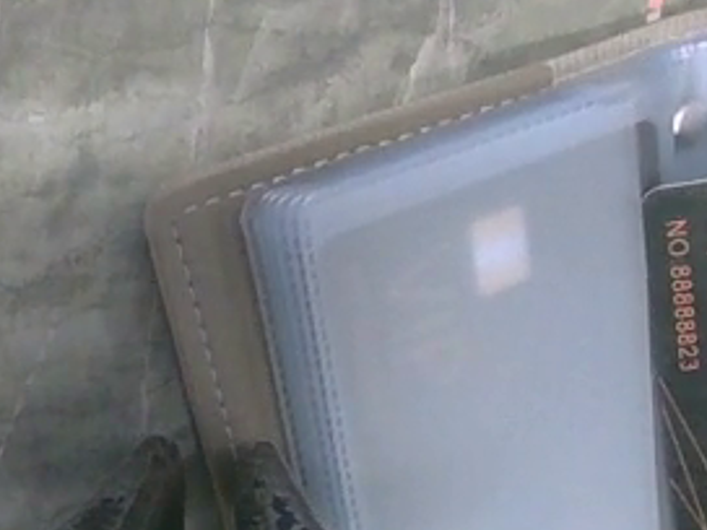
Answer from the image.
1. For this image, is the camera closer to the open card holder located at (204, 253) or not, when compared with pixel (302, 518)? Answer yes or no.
No.
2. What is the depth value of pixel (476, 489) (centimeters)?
Approximately 16.2 cm.
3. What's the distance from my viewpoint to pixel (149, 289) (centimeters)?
Approximately 14.2 cm.
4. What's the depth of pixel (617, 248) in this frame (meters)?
Approximately 0.162 m.
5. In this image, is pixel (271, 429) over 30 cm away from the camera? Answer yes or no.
No.
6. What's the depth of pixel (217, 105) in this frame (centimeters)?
Approximately 13.9 cm.
